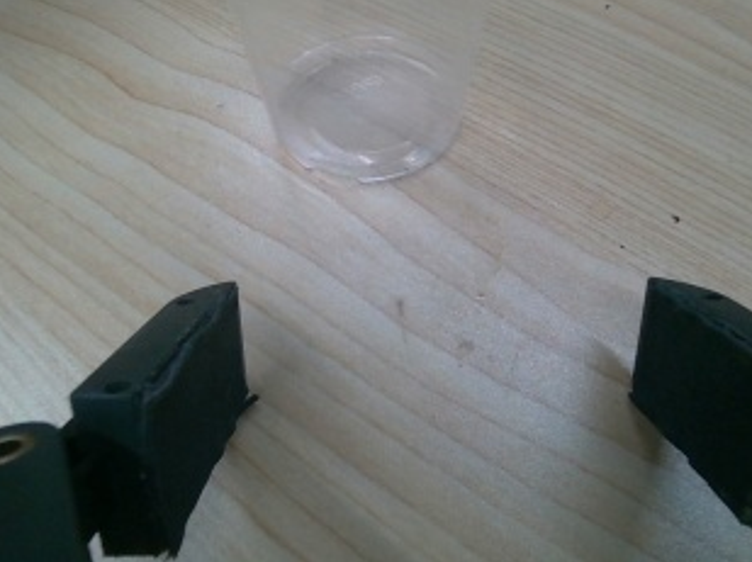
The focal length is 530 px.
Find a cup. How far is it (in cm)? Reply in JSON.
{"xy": [361, 47], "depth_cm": 9.8}
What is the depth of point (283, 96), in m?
0.112
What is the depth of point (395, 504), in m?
0.092
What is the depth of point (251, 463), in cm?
9.6
